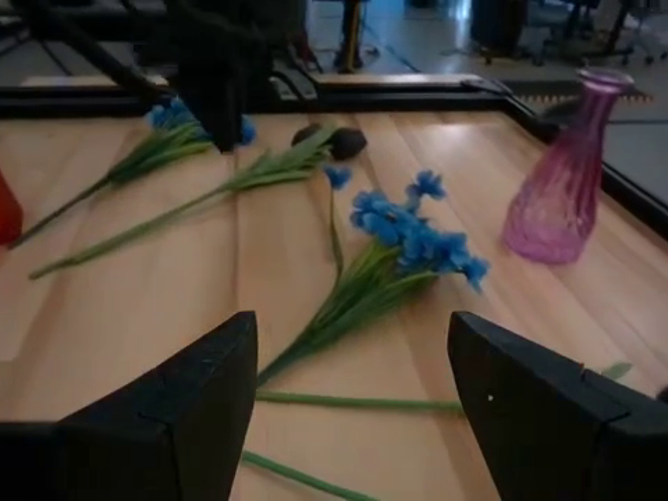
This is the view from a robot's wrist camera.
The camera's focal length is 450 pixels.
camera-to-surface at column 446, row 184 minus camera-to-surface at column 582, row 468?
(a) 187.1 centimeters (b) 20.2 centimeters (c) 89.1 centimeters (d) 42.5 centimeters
(d)
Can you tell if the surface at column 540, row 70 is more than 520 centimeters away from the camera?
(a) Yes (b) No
(b)
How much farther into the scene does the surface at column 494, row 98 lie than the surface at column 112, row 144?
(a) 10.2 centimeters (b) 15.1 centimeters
(b)
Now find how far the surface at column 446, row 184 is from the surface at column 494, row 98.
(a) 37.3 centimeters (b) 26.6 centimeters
(b)
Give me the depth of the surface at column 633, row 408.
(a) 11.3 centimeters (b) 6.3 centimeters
(b)
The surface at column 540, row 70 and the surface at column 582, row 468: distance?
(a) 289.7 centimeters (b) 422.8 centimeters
(b)
